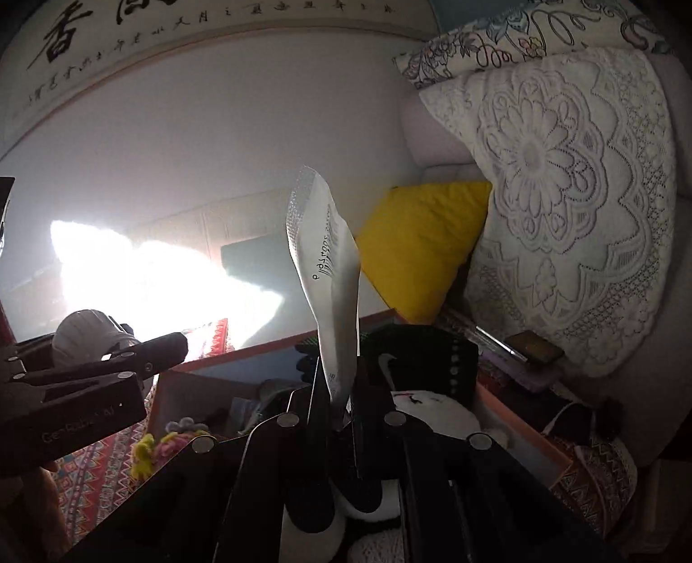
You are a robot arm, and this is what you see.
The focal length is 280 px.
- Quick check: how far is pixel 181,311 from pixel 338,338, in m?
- 0.858 meters
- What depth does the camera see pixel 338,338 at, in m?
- 0.097 meters
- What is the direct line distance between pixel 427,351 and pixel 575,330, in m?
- 0.312 meters
